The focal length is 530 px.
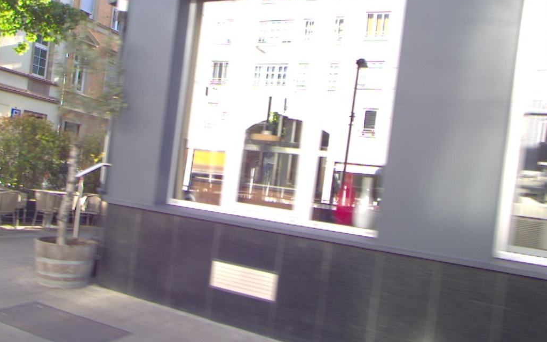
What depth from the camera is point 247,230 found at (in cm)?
505

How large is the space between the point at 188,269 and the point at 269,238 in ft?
3.15

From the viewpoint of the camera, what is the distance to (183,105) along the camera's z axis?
232 inches

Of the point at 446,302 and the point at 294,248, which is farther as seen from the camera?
the point at 294,248

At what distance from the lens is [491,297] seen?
166 inches

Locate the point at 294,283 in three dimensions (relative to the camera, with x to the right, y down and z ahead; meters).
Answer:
(0.18, 0.98, 4.82)

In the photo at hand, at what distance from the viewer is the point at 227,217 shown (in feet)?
17.7

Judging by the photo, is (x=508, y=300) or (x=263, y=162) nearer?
(x=508, y=300)

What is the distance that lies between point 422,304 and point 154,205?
2.91 metres

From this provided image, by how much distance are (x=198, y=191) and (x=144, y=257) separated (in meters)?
0.93

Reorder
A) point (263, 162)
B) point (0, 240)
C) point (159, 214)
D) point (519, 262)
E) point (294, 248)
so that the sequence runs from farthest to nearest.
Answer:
1. point (263, 162)
2. point (0, 240)
3. point (159, 214)
4. point (294, 248)
5. point (519, 262)

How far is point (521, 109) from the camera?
4.58 meters

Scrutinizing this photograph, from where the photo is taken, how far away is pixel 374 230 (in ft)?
17.0

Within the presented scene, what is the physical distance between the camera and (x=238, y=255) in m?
5.12

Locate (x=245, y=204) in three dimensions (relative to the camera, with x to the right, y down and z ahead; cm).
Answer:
(-31, 34, 554)

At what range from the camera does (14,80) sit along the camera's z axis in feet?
76.7

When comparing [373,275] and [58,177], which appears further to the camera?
[58,177]

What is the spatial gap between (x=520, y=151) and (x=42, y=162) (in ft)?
33.4

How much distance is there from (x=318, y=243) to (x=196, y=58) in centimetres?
275

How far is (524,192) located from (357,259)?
58.7 inches

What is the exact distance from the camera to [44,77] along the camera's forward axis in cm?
2513

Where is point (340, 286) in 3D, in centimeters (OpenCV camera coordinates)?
(57, 97, 464)

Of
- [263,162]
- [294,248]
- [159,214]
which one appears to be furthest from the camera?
[263,162]
